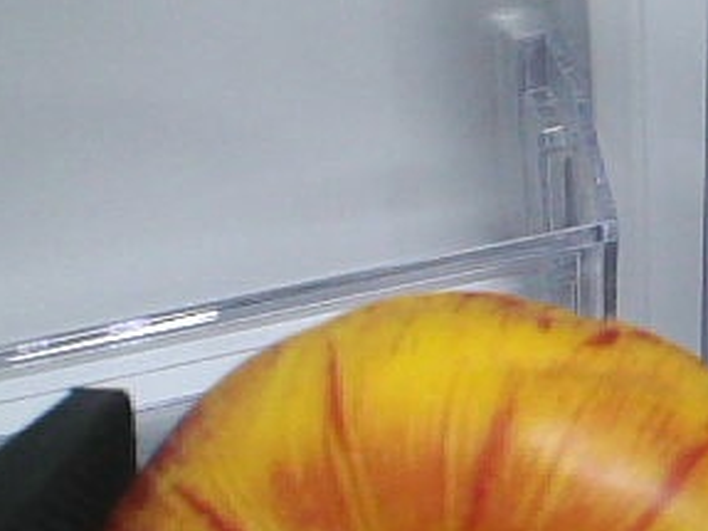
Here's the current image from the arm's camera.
How far away from the viewer does the spot at column 704, row 40 sit?
1. 11.7 in
2. 31.7 in
3. 19.3 in
-> 1
What depth does the camera see the spot at column 92, row 104 at?
1. 7.2 in
2. 13.2 in
-> 2
the spot at column 585, row 495 further from lens than the spot at column 292, row 25
1. No
2. Yes
-> 1
